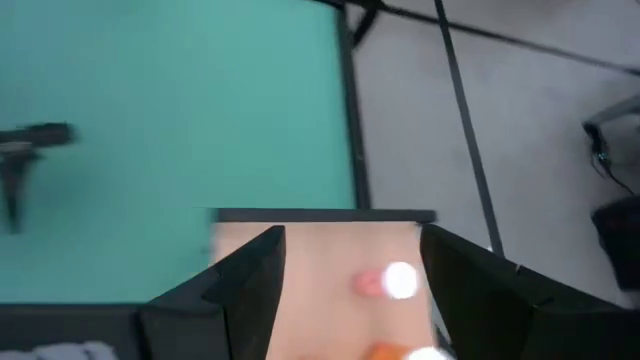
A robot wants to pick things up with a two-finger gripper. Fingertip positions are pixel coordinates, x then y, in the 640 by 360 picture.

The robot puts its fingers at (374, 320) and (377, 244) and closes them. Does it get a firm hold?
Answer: Yes

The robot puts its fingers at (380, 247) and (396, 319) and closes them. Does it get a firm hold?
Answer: Yes

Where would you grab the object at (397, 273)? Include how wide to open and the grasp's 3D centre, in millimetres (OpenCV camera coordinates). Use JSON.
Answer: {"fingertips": [[380, 254], [388, 312]], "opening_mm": 48, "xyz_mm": [54, 86, 274]}

